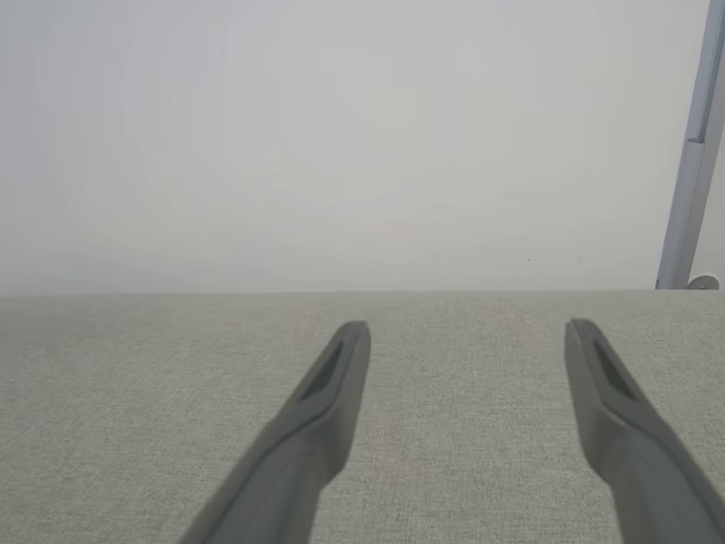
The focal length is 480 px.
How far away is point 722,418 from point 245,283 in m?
0.55

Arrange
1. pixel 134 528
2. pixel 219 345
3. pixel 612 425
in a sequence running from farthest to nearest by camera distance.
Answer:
pixel 219 345 > pixel 134 528 > pixel 612 425

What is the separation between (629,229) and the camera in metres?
0.54

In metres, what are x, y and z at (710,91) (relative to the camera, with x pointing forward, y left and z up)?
(0.476, -0.394, 0.206)

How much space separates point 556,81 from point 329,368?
490 mm

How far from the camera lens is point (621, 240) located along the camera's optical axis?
549 mm

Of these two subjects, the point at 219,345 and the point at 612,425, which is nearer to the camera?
the point at 612,425

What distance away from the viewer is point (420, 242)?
597mm

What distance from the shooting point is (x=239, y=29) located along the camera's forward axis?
518 mm

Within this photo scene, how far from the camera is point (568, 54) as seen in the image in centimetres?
46.4

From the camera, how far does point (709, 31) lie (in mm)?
449

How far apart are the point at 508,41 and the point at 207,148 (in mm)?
359

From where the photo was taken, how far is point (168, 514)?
27.4 centimetres

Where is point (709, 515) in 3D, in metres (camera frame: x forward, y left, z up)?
(0.055, -0.044, -0.032)

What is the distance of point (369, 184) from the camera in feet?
1.88

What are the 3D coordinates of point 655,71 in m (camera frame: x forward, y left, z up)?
(0.453, -0.308, 0.214)

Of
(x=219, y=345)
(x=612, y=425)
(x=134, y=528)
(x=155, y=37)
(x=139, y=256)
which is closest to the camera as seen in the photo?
(x=612, y=425)

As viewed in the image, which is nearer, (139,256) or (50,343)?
(50,343)

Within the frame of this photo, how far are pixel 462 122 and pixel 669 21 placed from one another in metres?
0.24

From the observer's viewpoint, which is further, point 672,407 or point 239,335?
point 239,335

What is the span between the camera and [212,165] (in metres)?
0.60

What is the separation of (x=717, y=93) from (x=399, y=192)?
0.39 meters

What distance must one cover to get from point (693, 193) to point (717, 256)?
0.361ft
